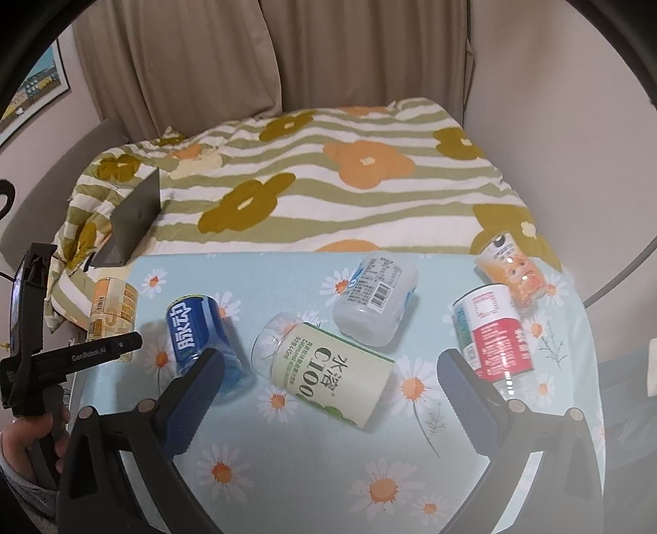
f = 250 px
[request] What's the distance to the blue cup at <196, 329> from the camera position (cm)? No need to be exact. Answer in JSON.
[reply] {"value_cm": 20}
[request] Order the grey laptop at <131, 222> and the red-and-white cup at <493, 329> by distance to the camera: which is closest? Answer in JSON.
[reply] {"value": "red-and-white cup"}
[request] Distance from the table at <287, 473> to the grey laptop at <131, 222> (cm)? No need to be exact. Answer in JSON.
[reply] {"value_cm": 81}
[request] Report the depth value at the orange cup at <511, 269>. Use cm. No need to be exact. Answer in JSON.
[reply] {"value_cm": 22}
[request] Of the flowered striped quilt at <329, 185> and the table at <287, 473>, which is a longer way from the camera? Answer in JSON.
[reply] {"value": "flowered striped quilt"}
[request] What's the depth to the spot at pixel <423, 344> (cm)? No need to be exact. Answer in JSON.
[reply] {"value_cm": 24}
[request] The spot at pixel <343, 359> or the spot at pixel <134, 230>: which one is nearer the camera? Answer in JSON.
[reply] {"value": "spot at pixel <343, 359>"}
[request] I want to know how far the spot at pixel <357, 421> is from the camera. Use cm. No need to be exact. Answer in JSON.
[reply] {"value_cm": 17}
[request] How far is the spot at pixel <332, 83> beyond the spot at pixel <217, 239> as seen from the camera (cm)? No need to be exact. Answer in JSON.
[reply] {"value_cm": 42}
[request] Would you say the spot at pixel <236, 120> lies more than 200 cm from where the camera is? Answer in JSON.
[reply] {"value": false}
